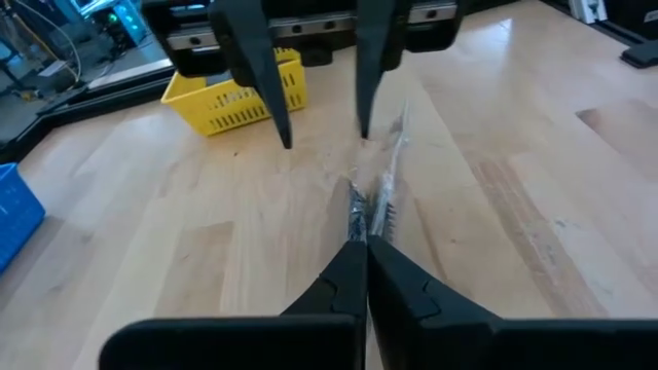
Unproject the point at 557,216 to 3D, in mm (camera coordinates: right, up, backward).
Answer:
(139, -17, -203)

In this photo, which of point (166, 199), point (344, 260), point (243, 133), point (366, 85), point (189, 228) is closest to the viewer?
point (344, 260)

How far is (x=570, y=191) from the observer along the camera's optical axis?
213mm

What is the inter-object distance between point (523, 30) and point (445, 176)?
262 mm

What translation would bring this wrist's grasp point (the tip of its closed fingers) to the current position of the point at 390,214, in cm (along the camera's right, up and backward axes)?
(3.1, 0.1, -12.7)

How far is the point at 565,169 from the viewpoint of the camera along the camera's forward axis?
0.745 feet

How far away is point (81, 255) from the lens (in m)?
0.287

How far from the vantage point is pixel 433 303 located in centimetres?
6.3

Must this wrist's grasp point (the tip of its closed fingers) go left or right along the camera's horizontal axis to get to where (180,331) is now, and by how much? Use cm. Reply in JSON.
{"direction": "left", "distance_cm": 2.6}

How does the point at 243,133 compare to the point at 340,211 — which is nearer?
the point at 340,211

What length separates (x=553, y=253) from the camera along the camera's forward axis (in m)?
0.187

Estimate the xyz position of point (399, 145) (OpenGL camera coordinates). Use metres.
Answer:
(0.059, 0.038, -0.290)

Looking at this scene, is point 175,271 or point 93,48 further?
point 93,48

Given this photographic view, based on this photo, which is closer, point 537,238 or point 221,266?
point 537,238

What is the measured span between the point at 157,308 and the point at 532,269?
238mm

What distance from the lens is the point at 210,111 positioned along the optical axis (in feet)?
1.170

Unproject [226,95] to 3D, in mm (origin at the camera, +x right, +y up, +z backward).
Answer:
(-109, 97, -345)

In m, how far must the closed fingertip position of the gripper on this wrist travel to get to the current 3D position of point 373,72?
0.091

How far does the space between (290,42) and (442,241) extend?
0.152m

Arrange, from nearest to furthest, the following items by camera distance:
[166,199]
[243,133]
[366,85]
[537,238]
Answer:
1. [366,85]
2. [537,238]
3. [166,199]
4. [243,133]

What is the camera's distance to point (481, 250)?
200mm

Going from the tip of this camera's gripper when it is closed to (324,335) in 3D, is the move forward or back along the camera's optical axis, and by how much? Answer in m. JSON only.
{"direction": "back", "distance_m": 0.074}

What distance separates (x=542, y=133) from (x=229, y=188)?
26.6 centimetres

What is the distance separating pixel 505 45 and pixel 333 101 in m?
0.202

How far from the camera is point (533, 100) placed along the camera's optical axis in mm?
289

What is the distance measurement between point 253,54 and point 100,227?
0.255 meters

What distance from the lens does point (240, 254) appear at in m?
0.245
